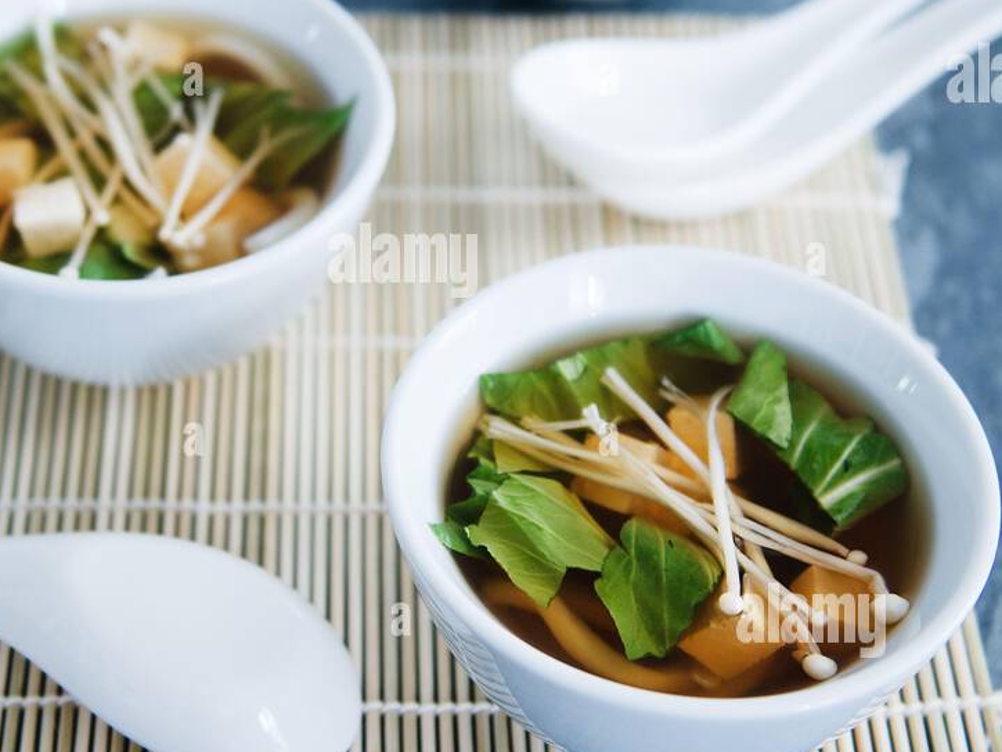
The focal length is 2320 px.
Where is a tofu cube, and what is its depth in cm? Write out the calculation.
Location: (732, 636)
Edge pixels: (685, 651), (775, 622)
Size in pixels = √((775 - 685)² + (651 - 622)²) = 95 px
Physical size ≈ 1.8 cm
Distance from the camera = focal length × physical size / size in pixels = 2320 × 1.8 / 95 = 44.0 cm
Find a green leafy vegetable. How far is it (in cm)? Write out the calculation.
Location: (595, 360)
Edge pixels: (485, 402), (732, 342)
Size in pixels = √((732 - 485)² + (402 - 342)²) = 254 px
Physical size ≈ 5.2 cm
Distance from the camera = focal length × physical size / size in pixels = 2320 × 5.2 / 254 = 47.5 cm
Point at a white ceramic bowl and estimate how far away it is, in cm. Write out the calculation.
Location: (745, 316)
Edge pixels: (384, 441), (994, 543)
Size in pixels = √((994 - 384)² + (543 - 441)²) = 618 px
Physical size ≈ 11.8 cm
Distance from the camera = focal length × physical size / size in pixels = 2320 × 11.8 / 618 = 44.3 cm
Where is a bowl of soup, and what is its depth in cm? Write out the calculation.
Location: (684, 504)
Edge pixels: (386, 446), (991, 558)
Size in pixels = √((991 - 386)² + (558 - 446)²) = 615 px
Physical size ≈ 11.9 cm
Distance from the camera = focal length × physical size / size in pixels = 2320 × 11.9 / 615 = 44.9 cm
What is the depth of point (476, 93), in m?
0.598
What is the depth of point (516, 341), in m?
0.469
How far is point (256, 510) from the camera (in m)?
0.498
